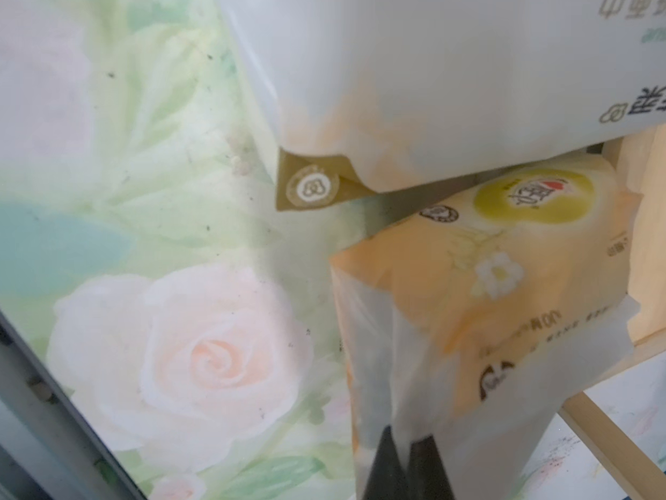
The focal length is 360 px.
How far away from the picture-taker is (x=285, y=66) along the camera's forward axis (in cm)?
6.6

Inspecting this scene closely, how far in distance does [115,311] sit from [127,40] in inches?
3.19

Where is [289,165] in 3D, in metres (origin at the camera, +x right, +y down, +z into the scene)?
(-0.008, -0.016, 0.076)

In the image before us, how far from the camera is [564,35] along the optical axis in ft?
0.236

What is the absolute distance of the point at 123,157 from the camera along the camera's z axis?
0.386ft

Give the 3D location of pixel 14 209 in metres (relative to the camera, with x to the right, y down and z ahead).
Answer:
(-0.087, -0.011, 0.119)

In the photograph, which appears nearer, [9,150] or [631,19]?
[631,19]

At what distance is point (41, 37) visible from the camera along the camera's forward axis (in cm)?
10.2

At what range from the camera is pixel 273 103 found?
0.228 ft

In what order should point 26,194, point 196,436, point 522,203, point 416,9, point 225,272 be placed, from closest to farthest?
point 416,9 < point 522,203 < point 26,194 < point 225,272 < point 196,436

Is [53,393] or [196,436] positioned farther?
[196,436]

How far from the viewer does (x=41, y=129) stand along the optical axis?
0.363 feet

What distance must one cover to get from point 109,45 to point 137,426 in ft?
0.426

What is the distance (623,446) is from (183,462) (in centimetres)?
21.8

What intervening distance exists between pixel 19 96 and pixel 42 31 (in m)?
0.017

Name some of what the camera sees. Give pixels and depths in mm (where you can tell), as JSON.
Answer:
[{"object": "orange-yellow pack", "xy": [491, 277]}, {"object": "white pack", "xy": [462, 66], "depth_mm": 72}]

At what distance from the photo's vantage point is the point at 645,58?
7.9cm

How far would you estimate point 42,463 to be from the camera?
160 mm
